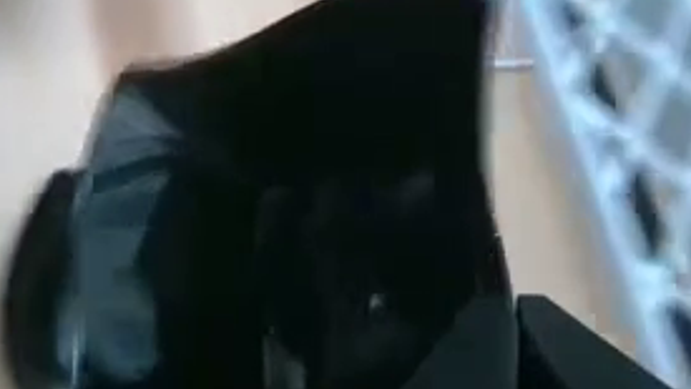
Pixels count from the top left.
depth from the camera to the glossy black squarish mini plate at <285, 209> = 0.146 m
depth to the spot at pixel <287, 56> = 0.149 m
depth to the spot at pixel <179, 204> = 0.152 m
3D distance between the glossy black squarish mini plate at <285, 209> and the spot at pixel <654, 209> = 0.128 m
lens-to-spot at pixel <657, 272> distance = 0.213 m
